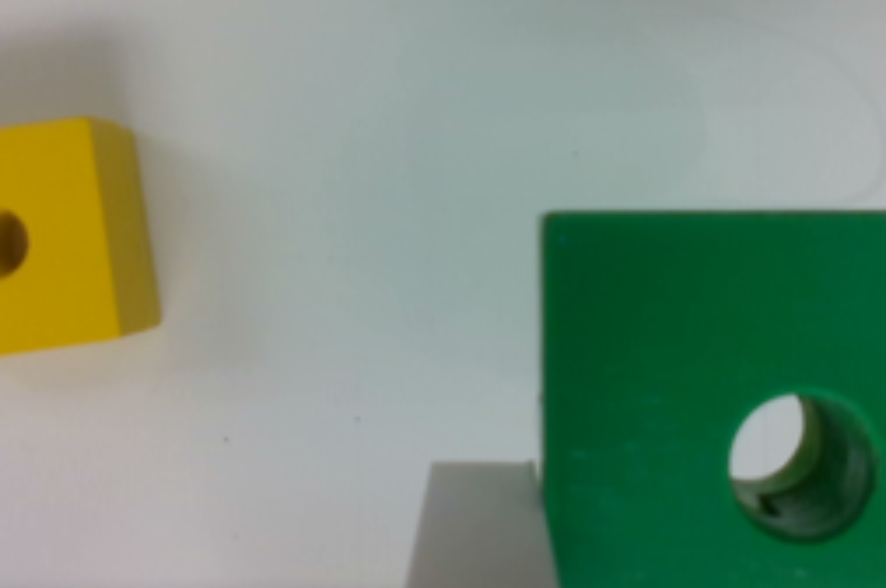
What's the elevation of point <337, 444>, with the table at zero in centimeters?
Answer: About 0.0 centimeters.
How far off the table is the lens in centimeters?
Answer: About 26.2 centimeters.
